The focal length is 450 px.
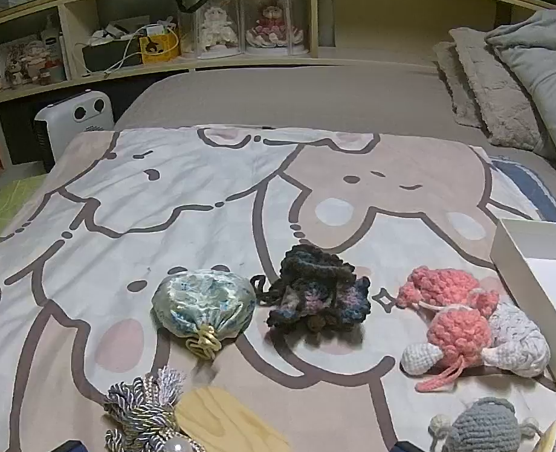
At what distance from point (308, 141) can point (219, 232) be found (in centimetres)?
29.1

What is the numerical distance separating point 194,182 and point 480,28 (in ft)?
4.110

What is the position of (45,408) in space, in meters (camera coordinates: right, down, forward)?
(-0.171, 0.126, 0.278)

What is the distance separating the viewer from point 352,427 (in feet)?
0.944

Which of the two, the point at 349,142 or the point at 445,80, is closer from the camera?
the point at 349,142

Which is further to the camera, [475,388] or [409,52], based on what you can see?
[409,52]

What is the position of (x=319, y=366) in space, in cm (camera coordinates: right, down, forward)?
(3.3, 10.8, 33.7)

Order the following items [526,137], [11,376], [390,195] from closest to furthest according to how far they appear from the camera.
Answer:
[11,376]
[390,195]
[526,137]

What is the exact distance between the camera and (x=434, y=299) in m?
0.389

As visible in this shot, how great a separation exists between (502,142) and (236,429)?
2.731 feet

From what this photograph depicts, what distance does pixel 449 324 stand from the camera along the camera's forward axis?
333 millimetres

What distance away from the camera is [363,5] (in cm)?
133.2

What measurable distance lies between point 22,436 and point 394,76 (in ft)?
3.781

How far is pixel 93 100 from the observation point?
1.156 meters

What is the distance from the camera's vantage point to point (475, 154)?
698 mm

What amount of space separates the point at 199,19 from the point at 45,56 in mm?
494

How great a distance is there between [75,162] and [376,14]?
1104 millimetres

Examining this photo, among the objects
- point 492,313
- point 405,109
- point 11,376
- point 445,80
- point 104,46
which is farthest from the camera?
point 104,46

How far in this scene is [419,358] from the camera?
336 millimetres

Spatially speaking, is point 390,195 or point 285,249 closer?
point 285,249

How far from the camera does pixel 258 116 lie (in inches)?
34.13

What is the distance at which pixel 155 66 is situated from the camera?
1228 mm

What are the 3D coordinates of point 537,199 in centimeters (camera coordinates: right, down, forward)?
(38.9, -6.2, 60.2)
